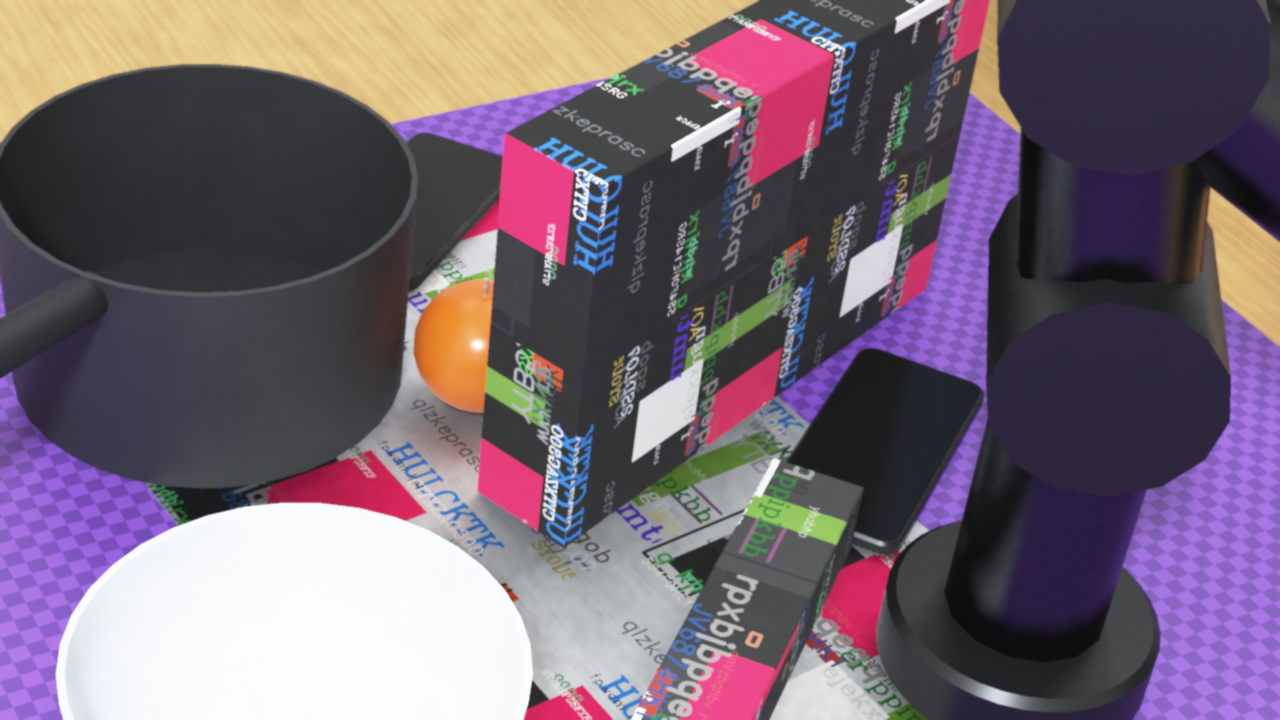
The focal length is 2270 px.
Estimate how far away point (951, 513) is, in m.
1.116
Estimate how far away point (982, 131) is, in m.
1.408
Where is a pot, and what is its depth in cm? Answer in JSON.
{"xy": [204, 223], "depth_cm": 120.9}
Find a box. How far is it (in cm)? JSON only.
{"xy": [710, 239], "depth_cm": 103.6}
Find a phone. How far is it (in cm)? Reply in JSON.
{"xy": [889, 439], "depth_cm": 114.2}
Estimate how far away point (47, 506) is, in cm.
105.4
